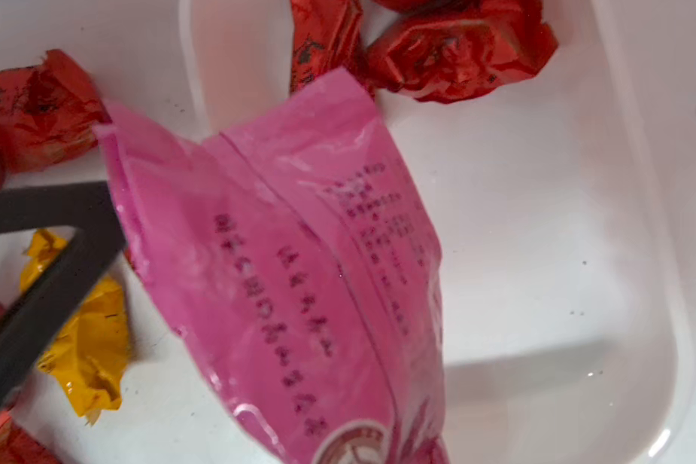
How long is the red tea bag at x=448, y=53 from one end to the other? Measure in cm.
Answer: 8.1 cm
For the red tea bag at x=448, y=53 and the pink tea bag at x=283, y=241, which is farther from the camera?
Answer: the red tea bag
